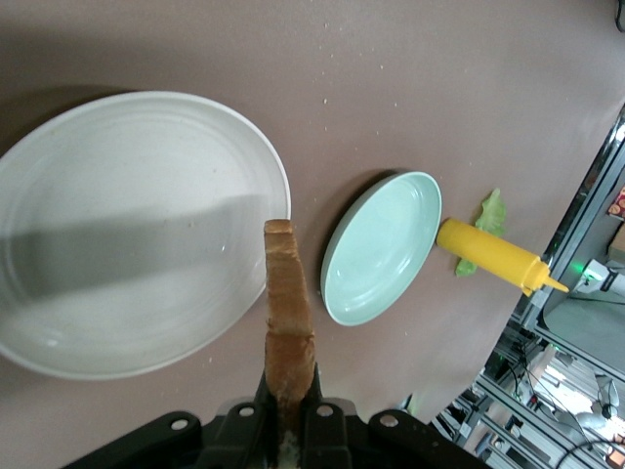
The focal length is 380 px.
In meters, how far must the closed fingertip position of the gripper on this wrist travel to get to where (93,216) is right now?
0.156

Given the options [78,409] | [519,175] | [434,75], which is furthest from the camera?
[519,175]

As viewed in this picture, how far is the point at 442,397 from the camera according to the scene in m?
1.179

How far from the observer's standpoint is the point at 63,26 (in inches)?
7.22

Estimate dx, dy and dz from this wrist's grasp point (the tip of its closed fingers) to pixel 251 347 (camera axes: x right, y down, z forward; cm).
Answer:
(-5.7, 5.2, 23.4)

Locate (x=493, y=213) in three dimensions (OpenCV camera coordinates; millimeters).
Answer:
(319, -46, 676)

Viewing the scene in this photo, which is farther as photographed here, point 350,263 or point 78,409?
point 350,263

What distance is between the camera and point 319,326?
1.566 ft

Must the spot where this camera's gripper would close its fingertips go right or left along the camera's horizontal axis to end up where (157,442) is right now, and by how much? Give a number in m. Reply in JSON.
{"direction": "left", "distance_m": 0.032}

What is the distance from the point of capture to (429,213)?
1.612ft

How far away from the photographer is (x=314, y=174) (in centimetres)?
34.7

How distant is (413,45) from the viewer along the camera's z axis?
1.172 ft

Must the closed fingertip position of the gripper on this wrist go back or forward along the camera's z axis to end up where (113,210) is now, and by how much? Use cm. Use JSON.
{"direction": "forward", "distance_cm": 6.7}

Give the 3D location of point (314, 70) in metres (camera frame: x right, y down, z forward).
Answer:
(-0.001, -0.131, 0.295)

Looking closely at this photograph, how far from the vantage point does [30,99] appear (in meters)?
0.186

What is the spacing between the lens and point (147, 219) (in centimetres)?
25.0

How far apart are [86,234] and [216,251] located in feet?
0.314

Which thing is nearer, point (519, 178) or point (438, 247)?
point (438, 247)

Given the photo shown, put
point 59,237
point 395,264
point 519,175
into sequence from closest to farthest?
point 59,237, point 395,264, point 519,175

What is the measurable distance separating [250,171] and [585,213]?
1943 millimetres

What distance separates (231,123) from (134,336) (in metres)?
0.172

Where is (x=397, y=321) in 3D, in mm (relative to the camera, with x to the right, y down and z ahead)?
(139, 141, 641)

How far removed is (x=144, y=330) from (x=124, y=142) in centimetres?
14.3

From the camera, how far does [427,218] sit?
1.626ft

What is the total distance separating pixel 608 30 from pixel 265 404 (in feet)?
2.976

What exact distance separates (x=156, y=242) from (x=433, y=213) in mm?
351
